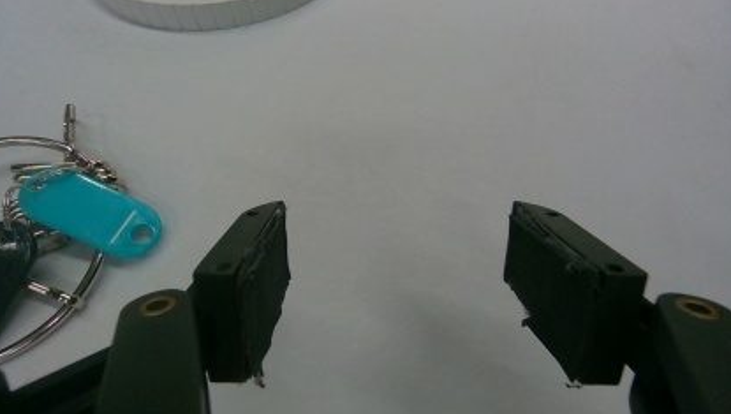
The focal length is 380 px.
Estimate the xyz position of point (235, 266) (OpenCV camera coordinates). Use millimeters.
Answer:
(-23, 11, 69)

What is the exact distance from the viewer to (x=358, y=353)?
128mm

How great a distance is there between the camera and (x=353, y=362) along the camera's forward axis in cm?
12.7

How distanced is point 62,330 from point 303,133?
0.386 feet

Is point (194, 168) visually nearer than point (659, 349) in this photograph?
No

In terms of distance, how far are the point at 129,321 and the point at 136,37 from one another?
209mm

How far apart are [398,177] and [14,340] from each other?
5.88 inches

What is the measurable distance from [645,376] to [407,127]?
13.6 centimetres

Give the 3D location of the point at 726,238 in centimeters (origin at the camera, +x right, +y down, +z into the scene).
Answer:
(14.4, 1.3, 15.2)

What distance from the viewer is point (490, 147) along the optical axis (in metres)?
0.174

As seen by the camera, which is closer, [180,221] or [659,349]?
[659,349]

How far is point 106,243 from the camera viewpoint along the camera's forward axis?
0.450ft

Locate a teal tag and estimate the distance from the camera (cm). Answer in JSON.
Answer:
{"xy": [88, 214], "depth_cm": 13.8}

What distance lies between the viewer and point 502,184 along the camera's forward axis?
16.4 centimetres

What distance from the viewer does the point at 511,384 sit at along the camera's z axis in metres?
0.124

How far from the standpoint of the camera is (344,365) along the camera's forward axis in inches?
4.98

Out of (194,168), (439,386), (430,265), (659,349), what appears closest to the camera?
(659,349)

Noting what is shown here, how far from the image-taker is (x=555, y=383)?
0.408 feet
